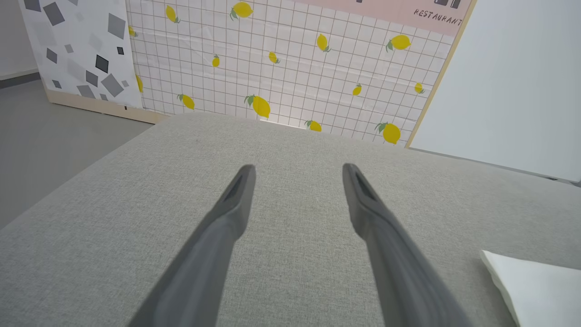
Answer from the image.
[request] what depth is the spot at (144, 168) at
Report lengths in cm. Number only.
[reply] 30.0
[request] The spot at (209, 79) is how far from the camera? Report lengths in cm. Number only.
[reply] 94.8
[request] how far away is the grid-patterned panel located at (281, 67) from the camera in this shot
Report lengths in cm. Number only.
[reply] 89.1
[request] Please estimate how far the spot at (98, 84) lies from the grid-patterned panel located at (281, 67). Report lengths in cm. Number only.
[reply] 89.1
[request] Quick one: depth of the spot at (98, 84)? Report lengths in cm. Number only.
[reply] 101.7
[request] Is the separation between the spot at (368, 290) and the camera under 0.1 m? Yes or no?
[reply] no
